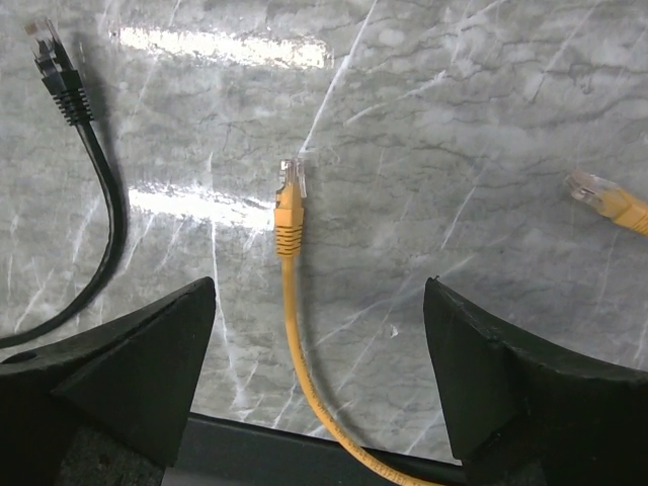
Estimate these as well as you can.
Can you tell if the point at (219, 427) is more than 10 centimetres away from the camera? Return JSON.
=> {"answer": true}
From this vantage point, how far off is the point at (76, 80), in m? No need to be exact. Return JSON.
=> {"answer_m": 0.17}
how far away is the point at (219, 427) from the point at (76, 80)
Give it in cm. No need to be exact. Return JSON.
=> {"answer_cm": 19}
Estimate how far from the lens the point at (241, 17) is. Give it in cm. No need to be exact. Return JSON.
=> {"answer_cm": 17}
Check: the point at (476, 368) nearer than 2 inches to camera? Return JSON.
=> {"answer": false}
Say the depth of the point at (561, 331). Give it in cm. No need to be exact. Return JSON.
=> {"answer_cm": 19}
